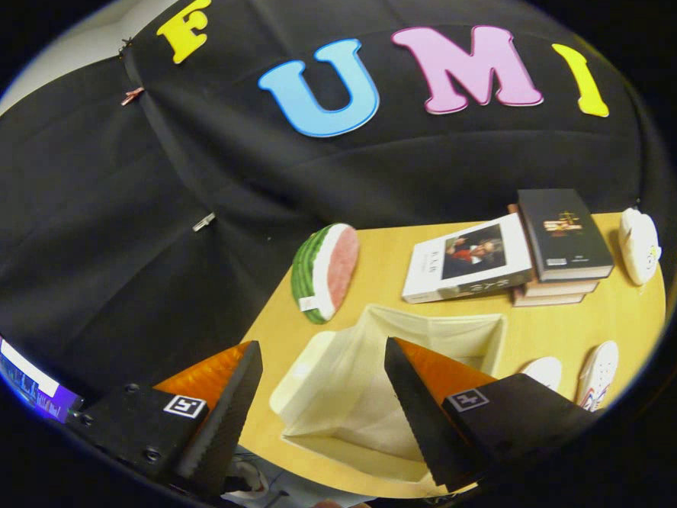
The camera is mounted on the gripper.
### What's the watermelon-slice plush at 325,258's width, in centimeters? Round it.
The watermelon-slice plush at 325,258: about 15 cm.

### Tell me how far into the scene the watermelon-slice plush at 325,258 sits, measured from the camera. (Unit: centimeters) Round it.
Somewhere near 56 cm.

